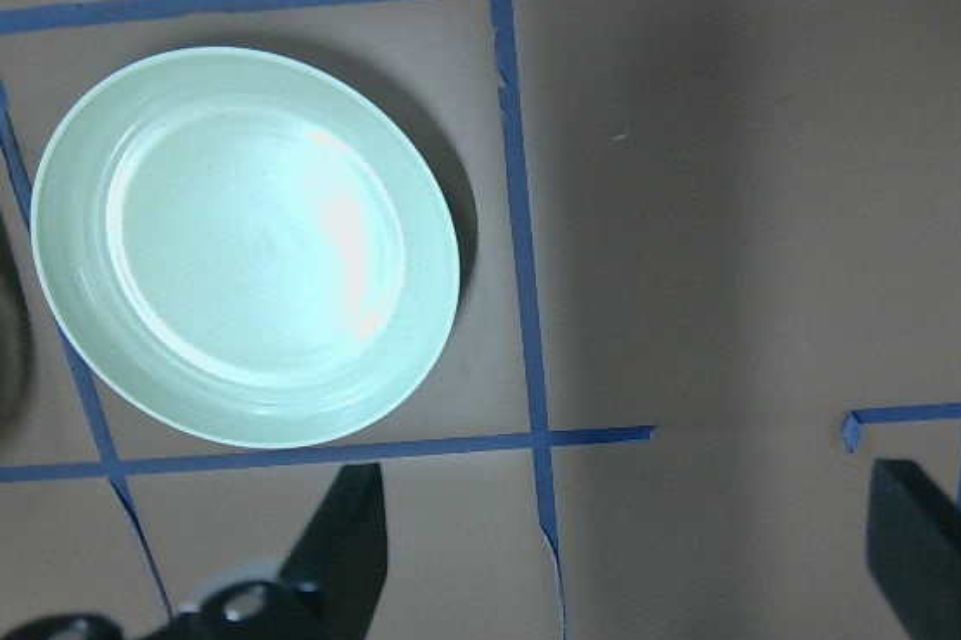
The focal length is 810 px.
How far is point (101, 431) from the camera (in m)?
0.44
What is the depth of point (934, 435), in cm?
44.3
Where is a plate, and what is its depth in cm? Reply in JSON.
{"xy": [246, 244], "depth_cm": 39.1}
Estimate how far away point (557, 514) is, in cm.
46.0
